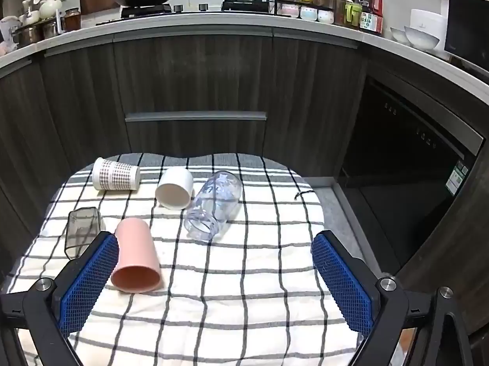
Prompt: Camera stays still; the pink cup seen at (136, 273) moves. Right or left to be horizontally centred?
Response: right

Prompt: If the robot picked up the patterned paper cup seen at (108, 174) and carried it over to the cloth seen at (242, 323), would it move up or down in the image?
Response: down

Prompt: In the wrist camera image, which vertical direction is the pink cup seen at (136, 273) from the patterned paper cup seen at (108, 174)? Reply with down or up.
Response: down

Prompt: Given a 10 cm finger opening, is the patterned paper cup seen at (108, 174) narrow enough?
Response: yes

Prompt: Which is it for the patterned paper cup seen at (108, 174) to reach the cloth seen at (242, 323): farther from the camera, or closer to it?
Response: closer

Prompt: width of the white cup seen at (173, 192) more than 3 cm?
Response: yes

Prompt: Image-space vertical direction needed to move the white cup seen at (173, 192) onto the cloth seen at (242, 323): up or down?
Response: down

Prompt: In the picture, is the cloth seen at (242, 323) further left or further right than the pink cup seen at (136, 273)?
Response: right

